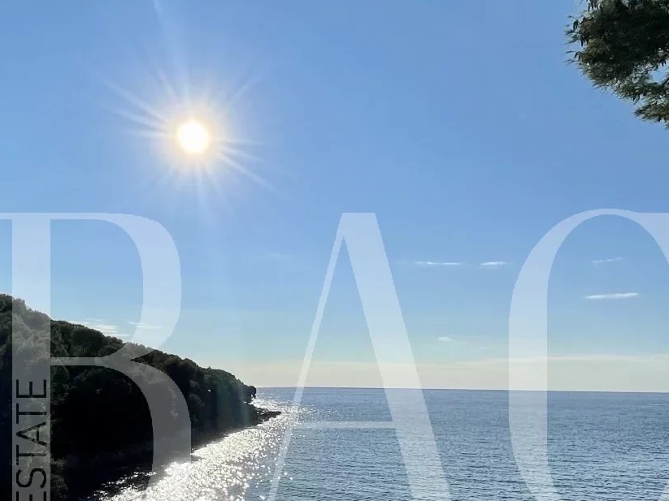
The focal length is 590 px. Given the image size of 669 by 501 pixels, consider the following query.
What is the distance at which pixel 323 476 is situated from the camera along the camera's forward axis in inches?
1937

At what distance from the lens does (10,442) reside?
36.6 metres

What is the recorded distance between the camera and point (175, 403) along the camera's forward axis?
63399 mm

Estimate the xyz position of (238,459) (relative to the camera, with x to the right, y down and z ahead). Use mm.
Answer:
(-10034, 22674, 58403)

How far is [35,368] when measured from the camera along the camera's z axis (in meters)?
40.7

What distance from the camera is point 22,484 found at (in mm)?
33653

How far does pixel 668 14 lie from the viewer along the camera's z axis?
6.43 meters

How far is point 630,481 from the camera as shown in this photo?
45559mm

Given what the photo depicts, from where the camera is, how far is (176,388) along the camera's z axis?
206 feet

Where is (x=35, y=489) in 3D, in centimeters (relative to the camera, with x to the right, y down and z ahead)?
(-1846, 1512, 3413)

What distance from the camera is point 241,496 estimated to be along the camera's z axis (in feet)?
134
